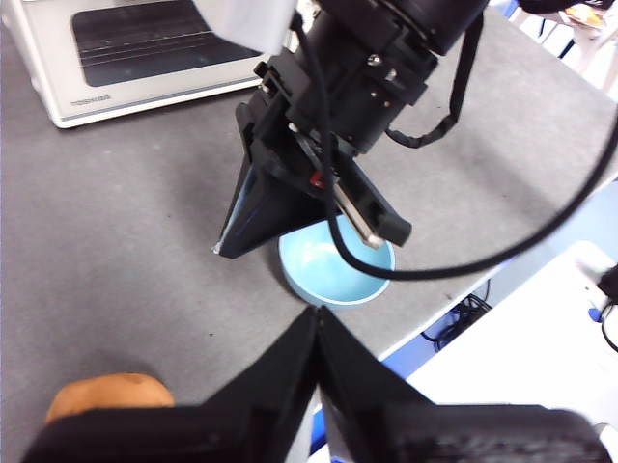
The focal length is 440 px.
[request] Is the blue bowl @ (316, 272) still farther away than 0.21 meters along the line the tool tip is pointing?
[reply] Yes.
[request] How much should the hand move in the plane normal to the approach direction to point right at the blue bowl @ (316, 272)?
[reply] Left 0.001 meters, down 0.142 meters.
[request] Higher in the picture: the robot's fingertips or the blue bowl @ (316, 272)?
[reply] The blue bowl @ (316, 272).
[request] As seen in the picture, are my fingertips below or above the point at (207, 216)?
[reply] Below.
